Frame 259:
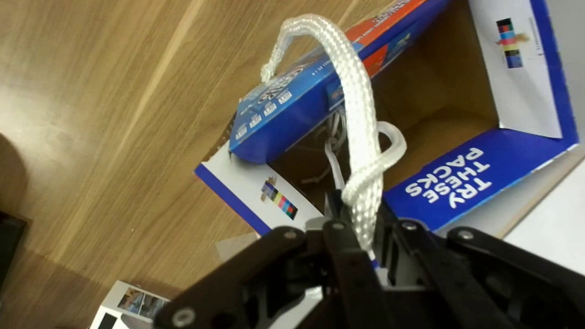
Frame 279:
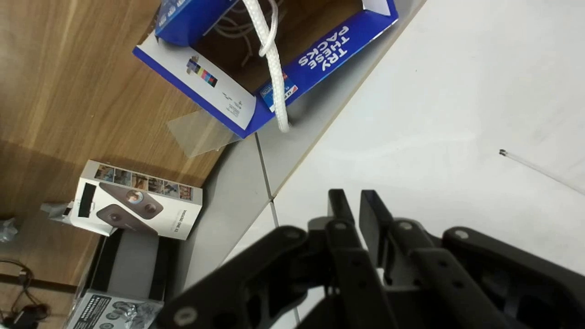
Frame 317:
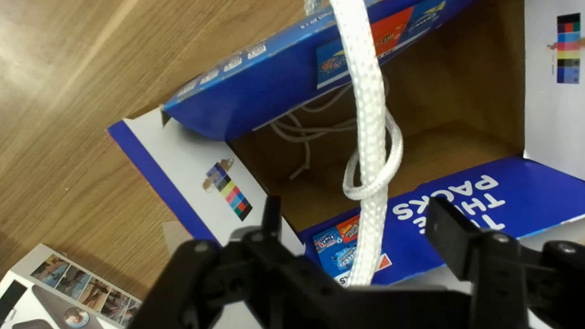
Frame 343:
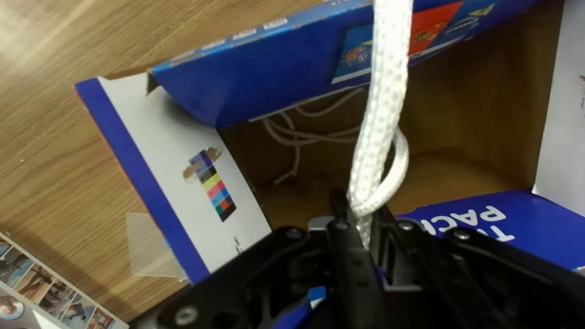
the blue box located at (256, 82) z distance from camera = 6.4 inches
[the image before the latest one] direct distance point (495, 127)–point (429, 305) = 11.1 inches
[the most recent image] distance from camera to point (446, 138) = 15.3 inches
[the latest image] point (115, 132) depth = 5.8 inches
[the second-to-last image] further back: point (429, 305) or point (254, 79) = point (254, 79)
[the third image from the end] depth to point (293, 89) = 16.9 inches
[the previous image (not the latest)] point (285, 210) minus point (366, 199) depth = 6.8 inches
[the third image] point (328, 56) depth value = 7.0 inches
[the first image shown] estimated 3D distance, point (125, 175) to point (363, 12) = 15.7 inches
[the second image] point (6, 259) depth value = 30.1 inches
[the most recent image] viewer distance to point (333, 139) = 15.3 inches
